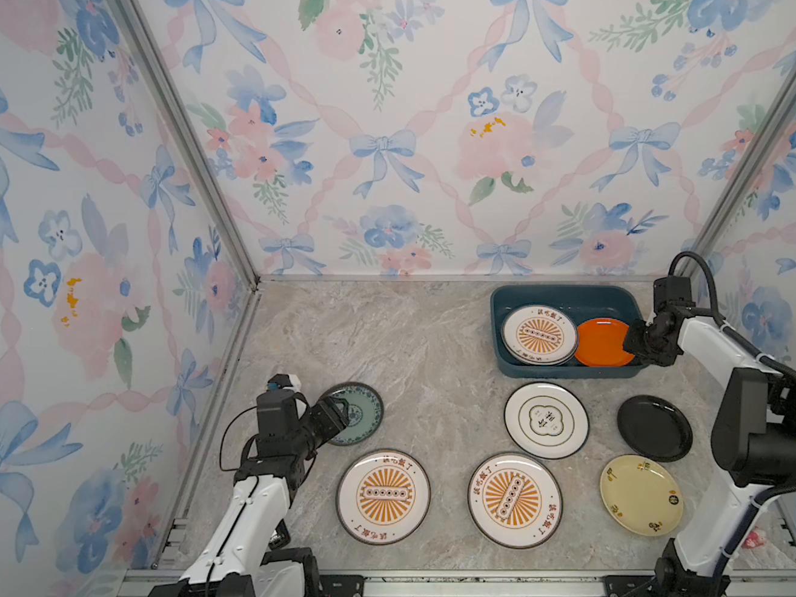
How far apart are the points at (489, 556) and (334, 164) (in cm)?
86.0
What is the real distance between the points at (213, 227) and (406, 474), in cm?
74.0
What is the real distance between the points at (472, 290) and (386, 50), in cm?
58.7
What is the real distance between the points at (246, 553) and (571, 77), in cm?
93.9
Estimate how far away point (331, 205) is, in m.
1.09
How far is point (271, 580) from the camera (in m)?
0.59
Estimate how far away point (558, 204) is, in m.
1.10
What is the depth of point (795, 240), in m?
0.88
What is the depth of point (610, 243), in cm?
118.4
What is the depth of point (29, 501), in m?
0.59
